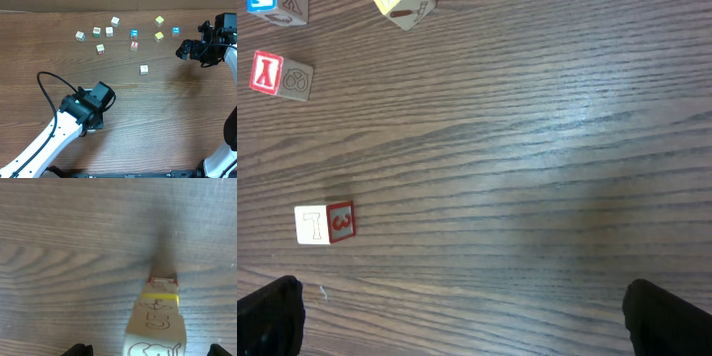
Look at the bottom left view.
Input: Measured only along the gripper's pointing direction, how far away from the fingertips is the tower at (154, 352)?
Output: 0.6 centimeters
